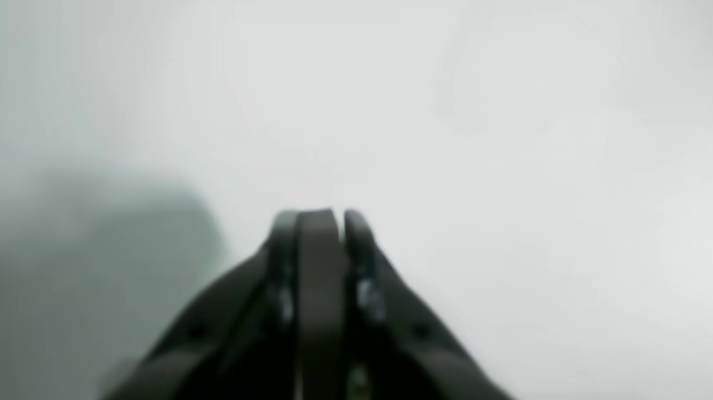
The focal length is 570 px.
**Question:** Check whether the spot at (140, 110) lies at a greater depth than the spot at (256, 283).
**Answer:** Yes.

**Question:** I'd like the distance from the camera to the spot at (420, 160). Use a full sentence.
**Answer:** The spot at (420, 160) is at a depth of 16.7cm.

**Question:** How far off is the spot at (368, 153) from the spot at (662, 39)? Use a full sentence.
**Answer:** In the real scene, the spot at (662, 39) and the spot at (368, 153) are separated by 8.4cm, point to point.

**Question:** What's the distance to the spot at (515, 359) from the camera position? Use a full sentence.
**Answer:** The photo places the spot at (515, 359) at a depth of 16.7cm.

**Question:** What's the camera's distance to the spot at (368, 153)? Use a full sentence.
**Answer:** The depth at the spot at (368, 153) is 16.6cm.

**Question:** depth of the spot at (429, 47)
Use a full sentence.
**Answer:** The camera's distance to the spot at (429, 47) comes out to 16.5cm.

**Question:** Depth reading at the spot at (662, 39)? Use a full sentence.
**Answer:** The estimated depth of the spot at (662, 39) from the camera is 16.2cm.

